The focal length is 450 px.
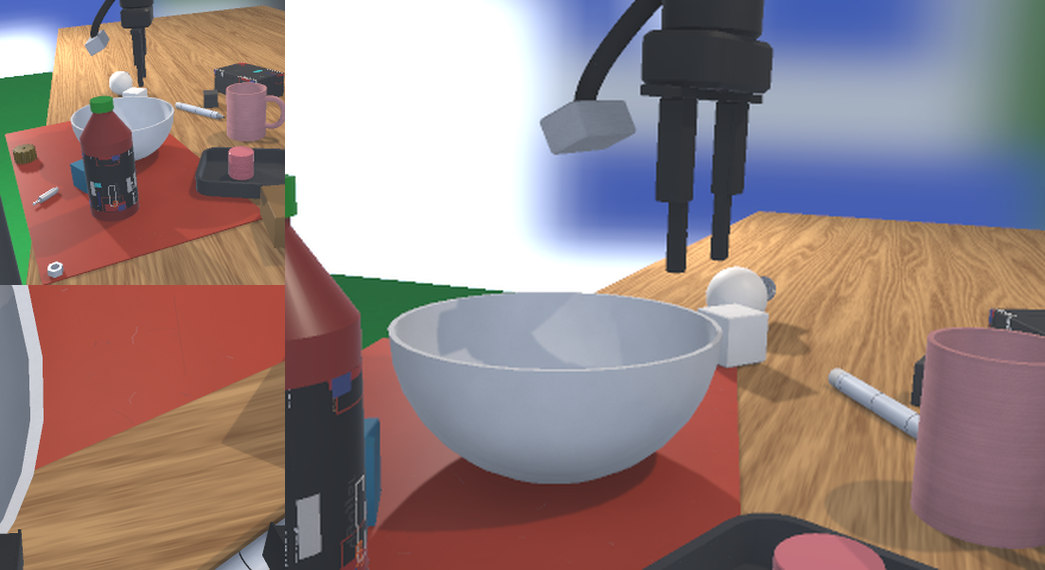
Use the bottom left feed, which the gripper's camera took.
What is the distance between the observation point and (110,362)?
0.585 ft

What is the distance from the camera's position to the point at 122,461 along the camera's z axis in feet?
0.670

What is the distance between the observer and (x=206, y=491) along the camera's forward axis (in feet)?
0.724

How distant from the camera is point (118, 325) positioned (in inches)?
6.76

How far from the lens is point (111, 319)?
0.558 ft

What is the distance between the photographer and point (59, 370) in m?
0.176

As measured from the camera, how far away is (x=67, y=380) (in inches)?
7.02

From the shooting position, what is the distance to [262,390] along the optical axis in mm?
200
